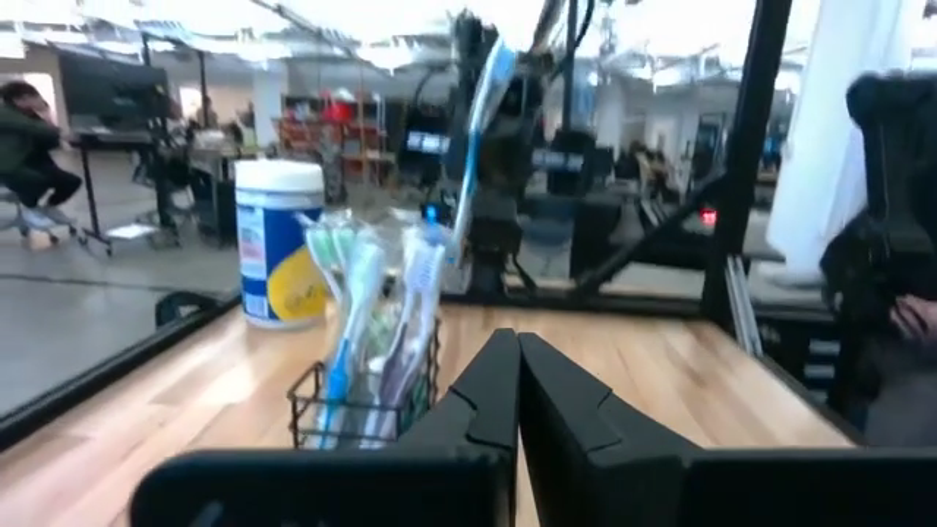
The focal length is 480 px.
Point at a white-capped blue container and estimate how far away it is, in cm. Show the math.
Position in the image: (278, 185)
Opposite edges: (278, 160), (284, 328)
Apparent span = sqrt((284 - 278)**2 + (328 - 160)**2) = 168 px
True span ~ 23.6 cm
Depth = focal length * true span / apparent span = 480 * 23.6 / 168 = 67.4 cm
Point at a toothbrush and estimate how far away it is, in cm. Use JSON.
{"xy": [366, 273], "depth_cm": 30.4}
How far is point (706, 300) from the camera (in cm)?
82.6
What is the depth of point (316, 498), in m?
0.036
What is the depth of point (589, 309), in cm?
83.7
